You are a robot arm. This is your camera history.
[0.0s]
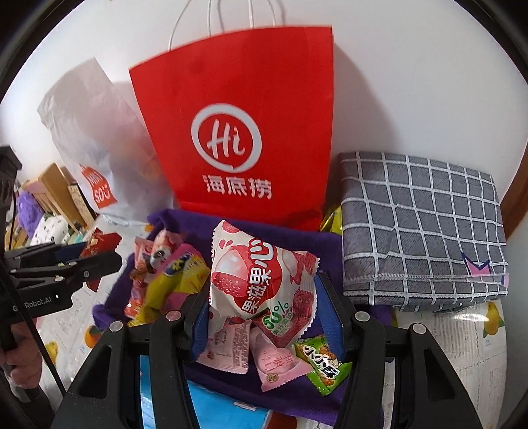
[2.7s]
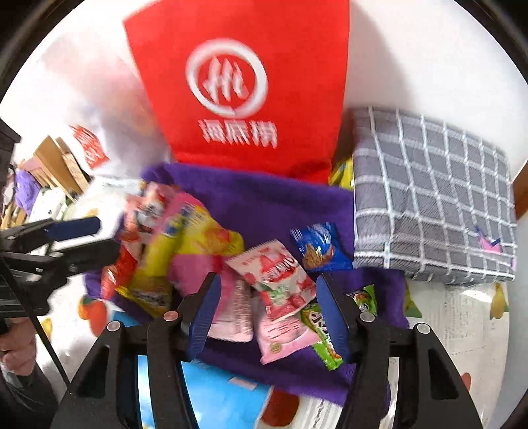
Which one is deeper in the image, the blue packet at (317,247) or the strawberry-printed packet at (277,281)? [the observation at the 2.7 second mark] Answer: the blue packet
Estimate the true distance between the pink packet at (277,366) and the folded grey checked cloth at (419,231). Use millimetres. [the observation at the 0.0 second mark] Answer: 235 mm
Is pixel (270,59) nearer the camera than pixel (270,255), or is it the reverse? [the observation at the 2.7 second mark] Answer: pixel (270,59)
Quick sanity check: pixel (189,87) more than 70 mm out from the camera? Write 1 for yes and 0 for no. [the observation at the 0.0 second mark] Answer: 1
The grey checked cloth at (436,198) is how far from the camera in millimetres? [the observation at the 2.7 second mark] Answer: 182 mm
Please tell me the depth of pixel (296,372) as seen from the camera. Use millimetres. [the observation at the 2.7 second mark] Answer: 147 mm
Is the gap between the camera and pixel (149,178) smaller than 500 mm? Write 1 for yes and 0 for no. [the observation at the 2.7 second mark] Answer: 1
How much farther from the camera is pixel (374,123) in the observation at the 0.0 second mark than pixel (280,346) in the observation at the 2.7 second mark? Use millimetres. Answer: 95 mm
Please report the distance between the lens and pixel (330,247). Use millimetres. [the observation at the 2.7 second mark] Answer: 204 mm
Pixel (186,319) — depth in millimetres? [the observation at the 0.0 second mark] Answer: 74 mm
